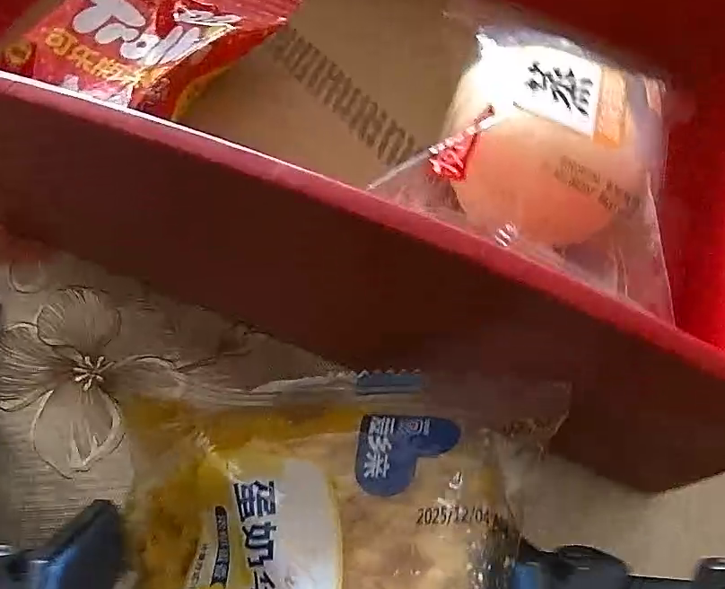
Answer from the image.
Input: Compared with pixel <598, 48>, is pixel <689, 476> farther from the camera?
Options: No | Yes
Output: No
Input: How far would I have to move to get from pixel <710, 325> to pixel <598, 48> in a straight line?
Options: 13.1 cm | 22.0 cm
Output: 13.1 cm
Input: At what distance from the camera does pixel <680, 18> appear?
Options: 2.6 cm | 10.9 cm | 22.3 cm | 5.4 cm
Output: 22.3 cm
